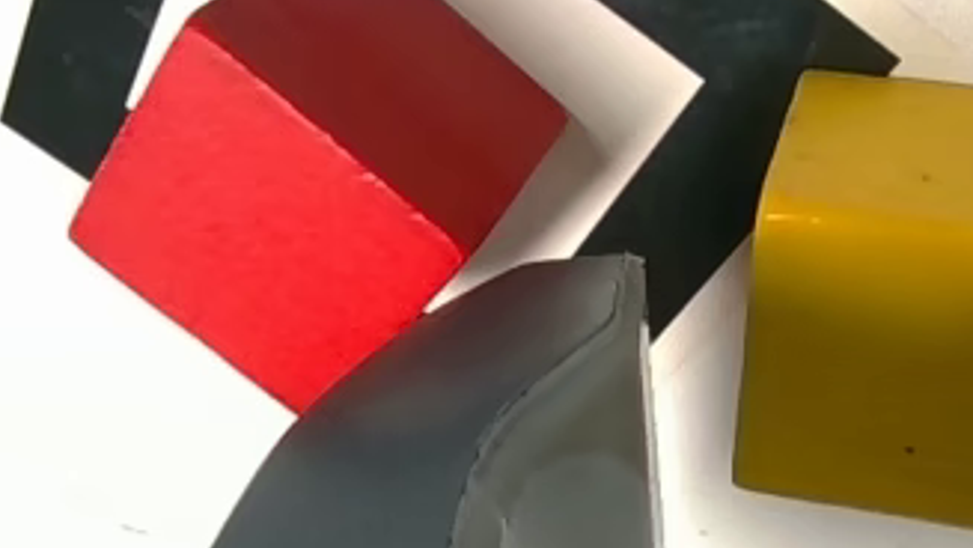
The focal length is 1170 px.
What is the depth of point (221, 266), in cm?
14.3
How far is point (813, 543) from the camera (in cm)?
19.9
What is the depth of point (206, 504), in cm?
23.3
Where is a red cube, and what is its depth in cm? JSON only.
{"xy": [328, 138], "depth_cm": 12.8}
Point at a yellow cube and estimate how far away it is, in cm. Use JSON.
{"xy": [956, 239], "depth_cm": 11.7}
